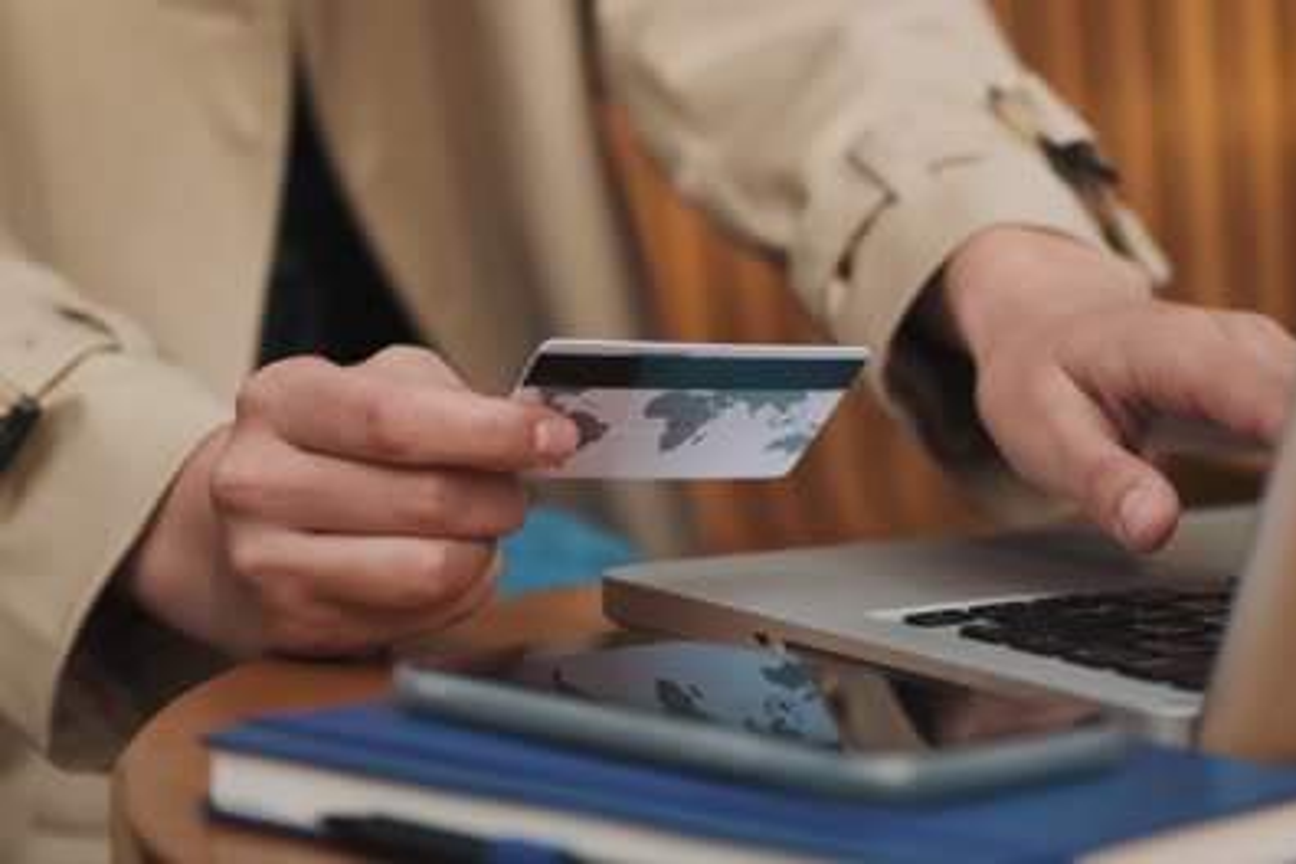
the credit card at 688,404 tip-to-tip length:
79 millimeters
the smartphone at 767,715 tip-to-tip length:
143 millimeters
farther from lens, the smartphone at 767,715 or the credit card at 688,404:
the credit card
